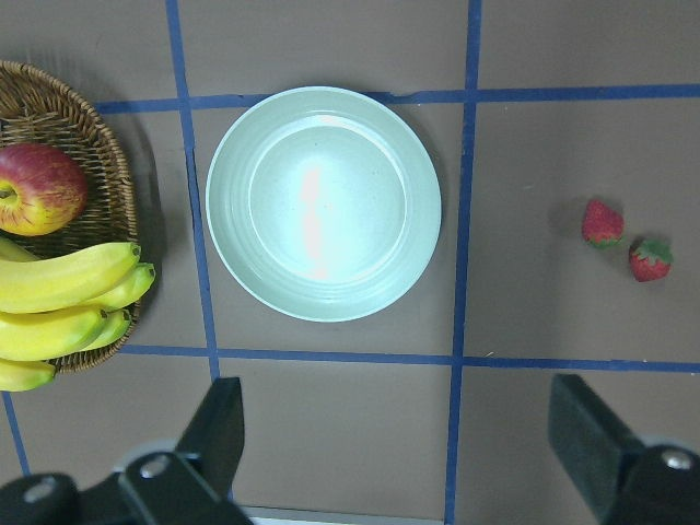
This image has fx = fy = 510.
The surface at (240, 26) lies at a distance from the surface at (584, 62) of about 11 inches.
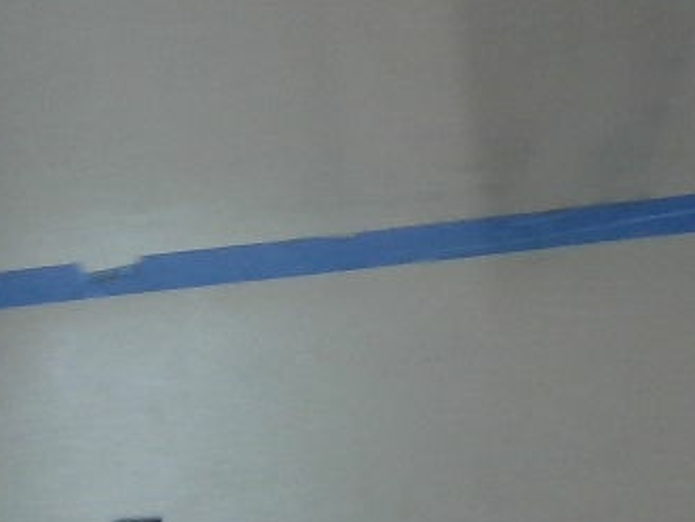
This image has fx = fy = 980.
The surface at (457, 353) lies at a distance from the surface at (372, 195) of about 2 inches.
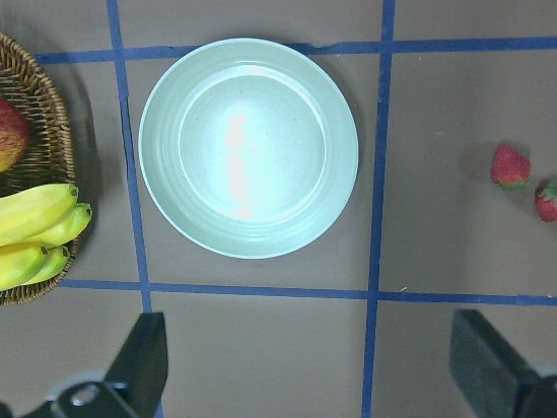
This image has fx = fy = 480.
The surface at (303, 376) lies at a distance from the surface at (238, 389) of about 3 inches.
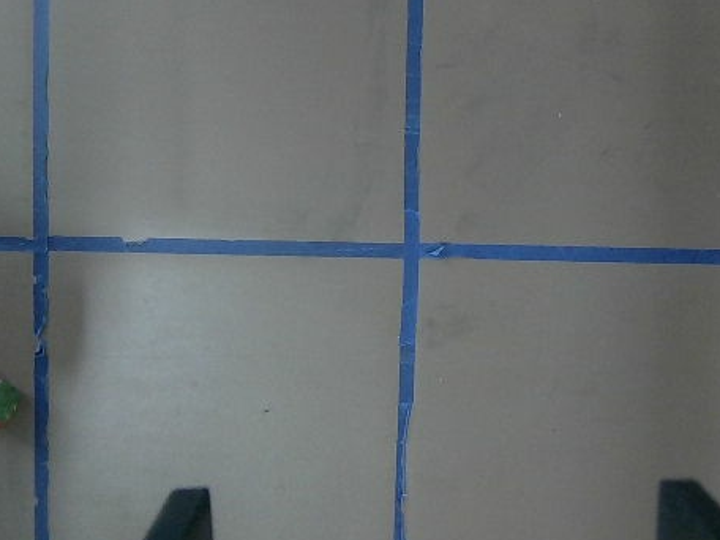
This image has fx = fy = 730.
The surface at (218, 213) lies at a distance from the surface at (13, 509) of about 10 inches.
